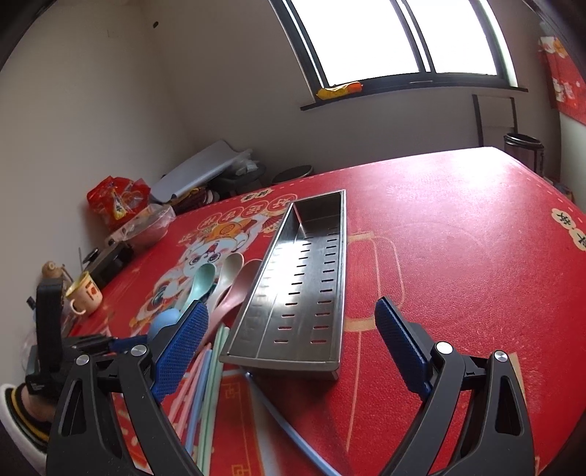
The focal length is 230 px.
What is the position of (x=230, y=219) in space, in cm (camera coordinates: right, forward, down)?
(-14.3, 53.7, -5.7)

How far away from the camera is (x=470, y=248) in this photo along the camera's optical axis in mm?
200

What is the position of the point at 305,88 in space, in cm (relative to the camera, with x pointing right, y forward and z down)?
(8.9, 102.1, -84.5)

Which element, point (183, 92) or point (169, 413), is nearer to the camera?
point (169, 413)

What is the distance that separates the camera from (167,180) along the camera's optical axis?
1029 mm

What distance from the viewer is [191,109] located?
1.195m

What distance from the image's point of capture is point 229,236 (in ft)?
1.494

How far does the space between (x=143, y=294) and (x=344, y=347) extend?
39.9cm

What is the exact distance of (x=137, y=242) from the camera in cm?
57.8

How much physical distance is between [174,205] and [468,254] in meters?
1.015

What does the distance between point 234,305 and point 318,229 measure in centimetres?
17.7

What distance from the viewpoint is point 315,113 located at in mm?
1091

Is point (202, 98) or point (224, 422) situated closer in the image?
point (224, 422)

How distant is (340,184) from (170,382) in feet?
1.561

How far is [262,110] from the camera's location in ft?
3.739

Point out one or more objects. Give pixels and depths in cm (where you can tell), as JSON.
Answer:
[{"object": "blue spoon", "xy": [165, 322]}, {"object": "tray", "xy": [303, 289], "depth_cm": 25.6}, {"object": "yellow mug", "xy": [86, 294]}, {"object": "dark box", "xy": [109, 259], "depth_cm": 54.7}]

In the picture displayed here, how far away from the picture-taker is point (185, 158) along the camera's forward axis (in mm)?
1256

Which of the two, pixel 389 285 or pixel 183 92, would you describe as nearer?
pixel 389 285
